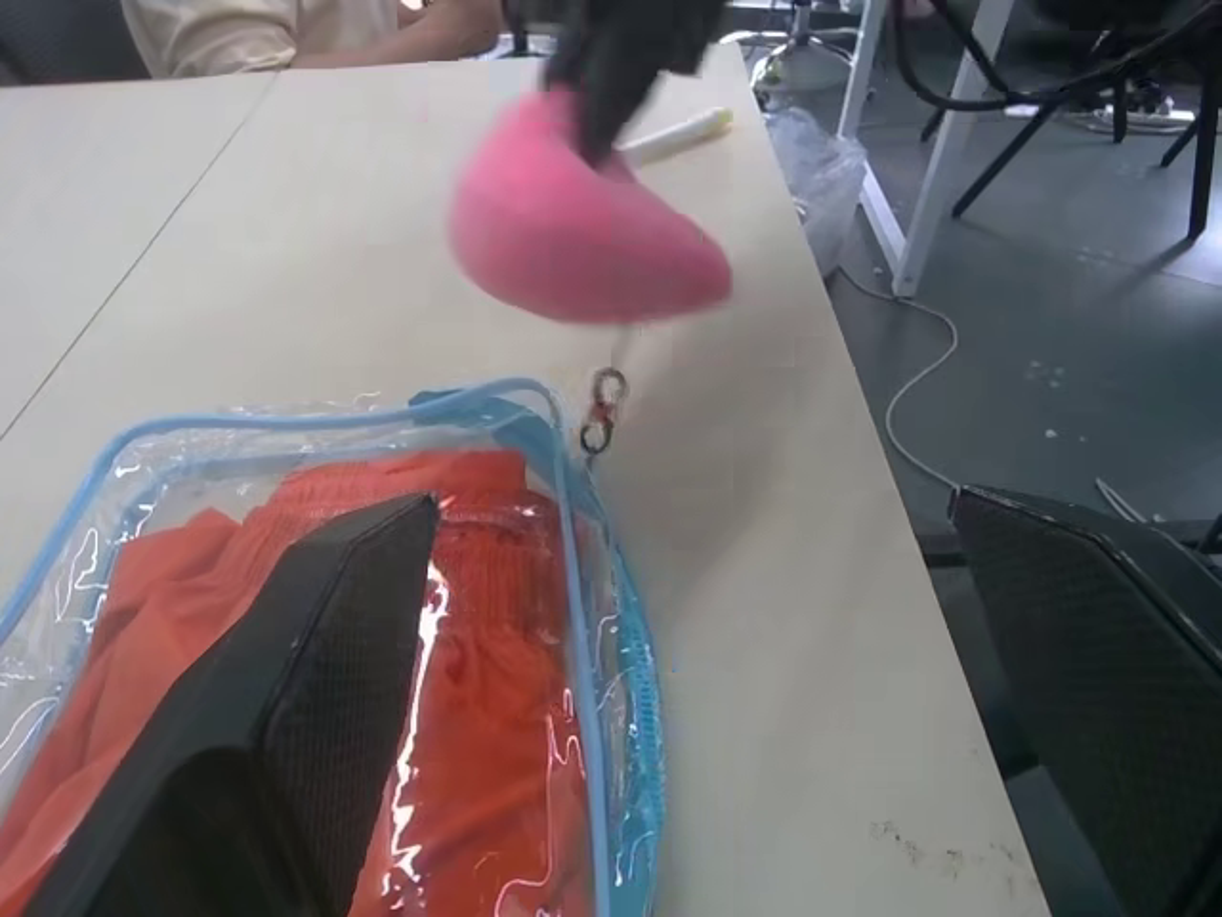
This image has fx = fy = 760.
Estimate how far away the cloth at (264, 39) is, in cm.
86.9
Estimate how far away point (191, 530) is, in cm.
26.2
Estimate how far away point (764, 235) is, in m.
0.42
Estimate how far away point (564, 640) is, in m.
0.23
